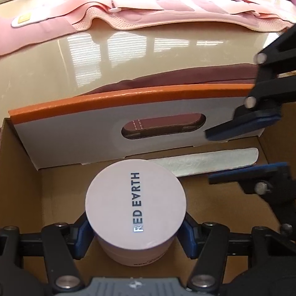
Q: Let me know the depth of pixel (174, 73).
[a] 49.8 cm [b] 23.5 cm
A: [b]
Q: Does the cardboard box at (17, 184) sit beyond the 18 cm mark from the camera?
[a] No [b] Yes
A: [a]
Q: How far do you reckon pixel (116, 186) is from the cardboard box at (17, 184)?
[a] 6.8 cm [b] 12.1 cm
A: [a]
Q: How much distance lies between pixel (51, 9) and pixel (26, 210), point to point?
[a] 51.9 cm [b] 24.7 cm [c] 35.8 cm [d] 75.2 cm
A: [c]
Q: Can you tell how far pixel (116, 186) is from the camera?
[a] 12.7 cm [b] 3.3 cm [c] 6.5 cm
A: [a]
